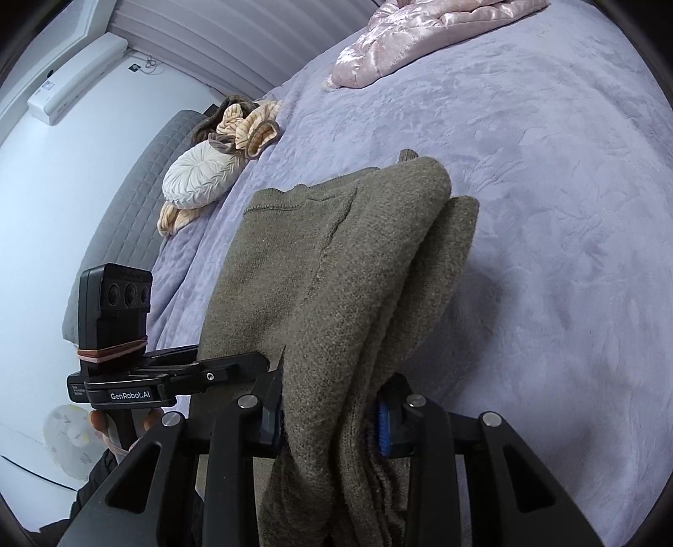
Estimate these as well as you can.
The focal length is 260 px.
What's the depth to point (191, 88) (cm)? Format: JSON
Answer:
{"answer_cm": 145.3}
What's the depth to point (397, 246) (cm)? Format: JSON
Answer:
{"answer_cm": 8.9}
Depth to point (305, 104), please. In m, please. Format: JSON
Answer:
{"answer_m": 0.646}
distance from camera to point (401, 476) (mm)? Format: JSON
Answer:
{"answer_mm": 83}
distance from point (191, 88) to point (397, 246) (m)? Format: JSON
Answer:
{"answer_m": 2.458}
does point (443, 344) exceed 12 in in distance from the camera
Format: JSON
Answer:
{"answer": false}
